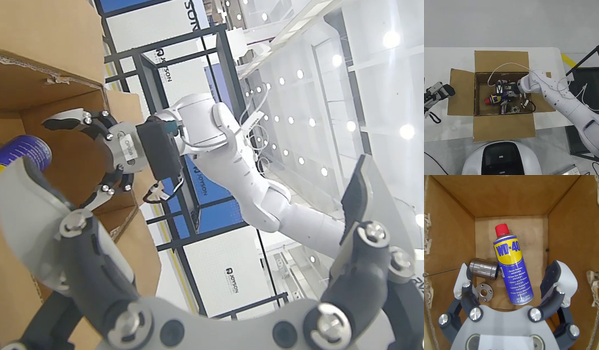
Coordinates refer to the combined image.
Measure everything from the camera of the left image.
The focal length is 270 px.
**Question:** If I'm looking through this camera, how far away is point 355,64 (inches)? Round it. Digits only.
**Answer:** 175

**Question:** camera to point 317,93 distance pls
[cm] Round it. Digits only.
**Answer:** 542

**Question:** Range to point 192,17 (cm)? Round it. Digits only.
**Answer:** 287

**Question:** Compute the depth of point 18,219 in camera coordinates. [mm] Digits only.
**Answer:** 83

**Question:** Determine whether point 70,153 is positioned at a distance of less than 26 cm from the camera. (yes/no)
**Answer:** no

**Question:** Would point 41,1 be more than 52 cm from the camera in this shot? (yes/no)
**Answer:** no

